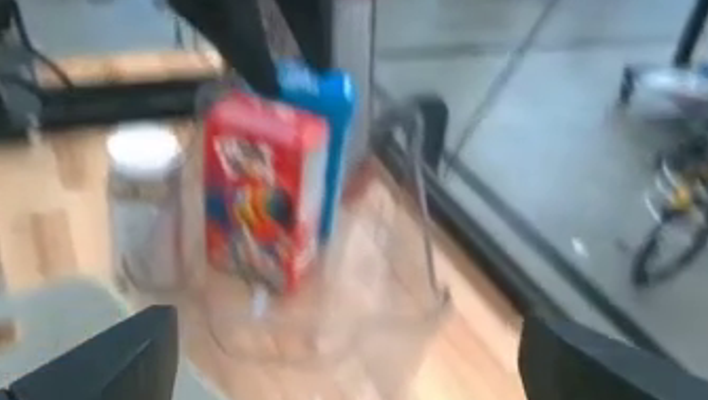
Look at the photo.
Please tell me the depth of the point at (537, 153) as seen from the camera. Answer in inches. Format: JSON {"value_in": 101.7}
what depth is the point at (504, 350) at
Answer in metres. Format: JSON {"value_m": 0.478}
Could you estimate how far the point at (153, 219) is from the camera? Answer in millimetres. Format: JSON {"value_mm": 442}
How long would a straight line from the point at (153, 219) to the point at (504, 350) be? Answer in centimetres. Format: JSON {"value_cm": 25.4}
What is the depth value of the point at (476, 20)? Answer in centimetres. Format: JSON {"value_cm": 374.9}
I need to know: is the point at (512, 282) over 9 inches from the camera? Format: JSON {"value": true}
